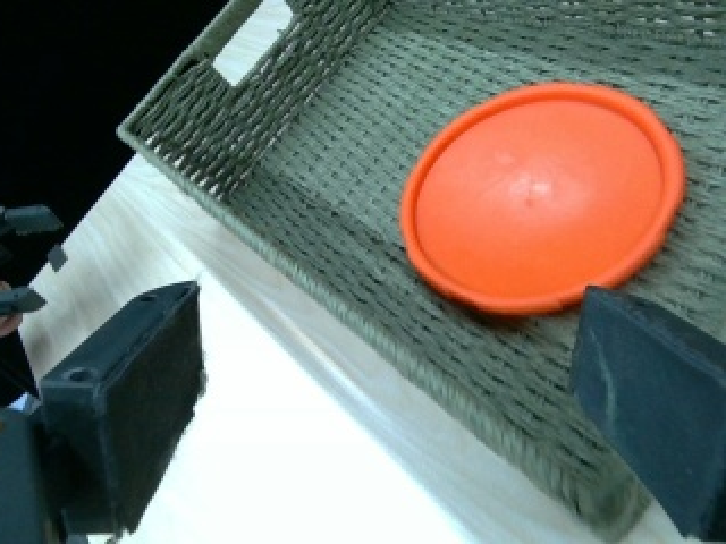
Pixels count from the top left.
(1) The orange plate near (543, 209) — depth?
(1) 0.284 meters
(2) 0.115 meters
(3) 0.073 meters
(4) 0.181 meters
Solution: (1) 0.284 meters
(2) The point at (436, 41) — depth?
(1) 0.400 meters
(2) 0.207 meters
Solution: (1) 0.400 meters
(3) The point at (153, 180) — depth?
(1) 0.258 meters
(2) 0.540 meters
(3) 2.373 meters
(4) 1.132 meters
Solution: (2) 0.540 meters
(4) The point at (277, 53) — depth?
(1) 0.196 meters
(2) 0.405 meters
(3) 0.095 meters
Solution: (2) 0.405 meters
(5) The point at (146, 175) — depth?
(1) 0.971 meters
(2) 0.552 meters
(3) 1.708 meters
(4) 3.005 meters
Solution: (2) 0.552 meters
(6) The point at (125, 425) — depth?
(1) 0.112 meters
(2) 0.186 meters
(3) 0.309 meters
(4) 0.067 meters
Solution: (4) 0.067 meters
